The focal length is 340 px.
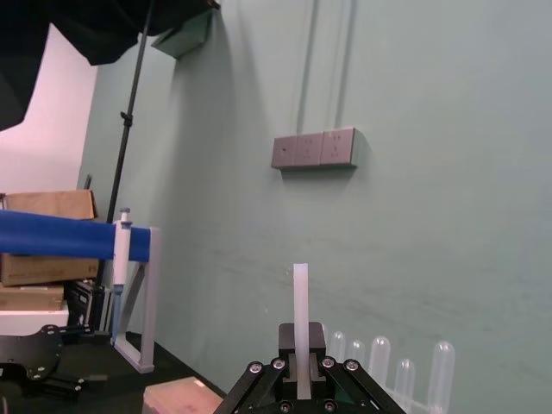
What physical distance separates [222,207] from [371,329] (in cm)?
64.0

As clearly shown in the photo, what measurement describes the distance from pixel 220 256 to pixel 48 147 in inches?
75.88

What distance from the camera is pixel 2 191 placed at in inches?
85.22

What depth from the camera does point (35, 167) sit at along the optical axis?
2277 mm

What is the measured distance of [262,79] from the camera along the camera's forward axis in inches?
43.28

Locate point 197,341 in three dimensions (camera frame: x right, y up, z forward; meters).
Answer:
(-0.280, -0.438, 1.150)

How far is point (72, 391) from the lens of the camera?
36.2cm

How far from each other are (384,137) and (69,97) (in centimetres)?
243.9

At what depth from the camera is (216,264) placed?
1.137 meters

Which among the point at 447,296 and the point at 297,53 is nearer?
the point at 447,296

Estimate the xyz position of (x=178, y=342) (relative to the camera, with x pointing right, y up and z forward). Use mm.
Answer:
(-368, -474, 1229)

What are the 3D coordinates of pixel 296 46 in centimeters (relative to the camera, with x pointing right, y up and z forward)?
(5.0, 49.8, 101.2)

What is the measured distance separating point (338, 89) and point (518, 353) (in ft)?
2.236

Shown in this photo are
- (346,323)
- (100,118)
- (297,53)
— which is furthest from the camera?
(100,118)

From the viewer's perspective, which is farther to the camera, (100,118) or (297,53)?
(100,118)

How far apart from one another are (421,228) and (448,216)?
5.5 centimetres

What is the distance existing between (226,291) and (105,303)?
772mm

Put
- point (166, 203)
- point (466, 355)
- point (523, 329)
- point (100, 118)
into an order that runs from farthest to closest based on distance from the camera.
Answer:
point (100, 118) → point (166, 203) → point (466, 355) → point (523, 329)

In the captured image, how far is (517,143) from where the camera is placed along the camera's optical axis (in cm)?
58.3

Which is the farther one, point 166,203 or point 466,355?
point 166,203

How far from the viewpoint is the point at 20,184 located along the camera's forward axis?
7.303ft

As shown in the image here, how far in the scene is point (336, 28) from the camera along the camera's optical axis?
0.909 meters

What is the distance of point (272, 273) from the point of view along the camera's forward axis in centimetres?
95.0
